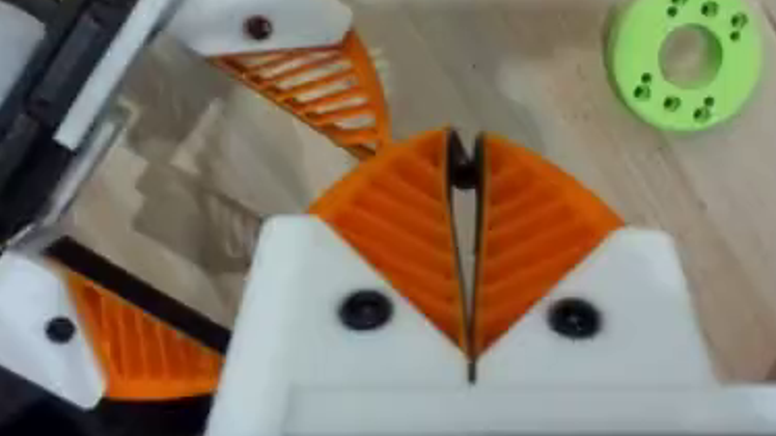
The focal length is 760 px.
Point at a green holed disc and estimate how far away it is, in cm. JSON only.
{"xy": [698, 5], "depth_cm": 42.8}
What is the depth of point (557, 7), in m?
0.443
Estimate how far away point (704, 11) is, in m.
0.439
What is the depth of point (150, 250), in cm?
44.5
